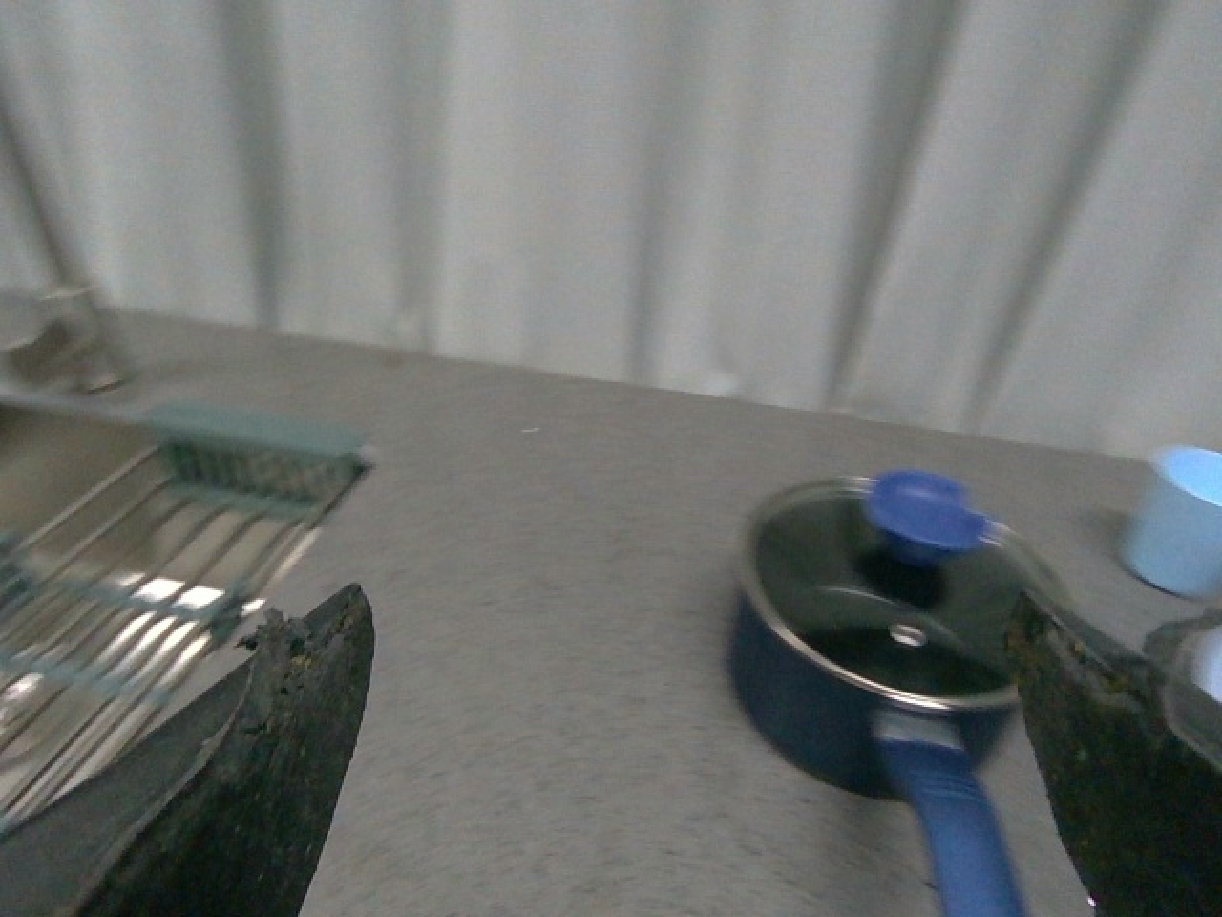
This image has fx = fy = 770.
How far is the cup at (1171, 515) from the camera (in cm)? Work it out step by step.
Physical size ≈ 10.2 cm
Edge pixels: (1171, 447), (1171, 591)
Size in the image = 591 − 447 = 144 px
Depth = focal length × physical size ÷ size in the image = 770 × 10.2 ÷ 144 = 54.5 cm
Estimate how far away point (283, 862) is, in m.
0.08
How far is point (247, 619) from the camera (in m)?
0.49
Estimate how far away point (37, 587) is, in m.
0.56
